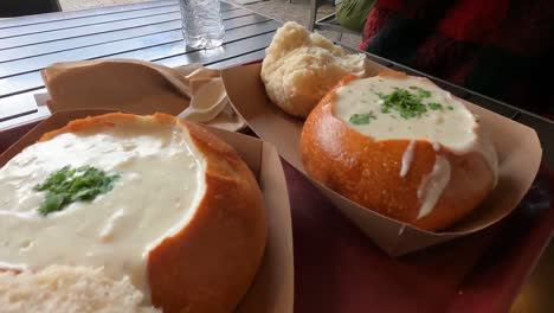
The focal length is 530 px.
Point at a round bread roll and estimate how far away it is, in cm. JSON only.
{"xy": [400, 148], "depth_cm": 34.0}
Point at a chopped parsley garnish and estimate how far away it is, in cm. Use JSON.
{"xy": [73, 187], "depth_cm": 29.9}
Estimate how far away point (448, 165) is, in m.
0.334
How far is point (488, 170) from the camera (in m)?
0.355
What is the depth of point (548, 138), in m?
0.472
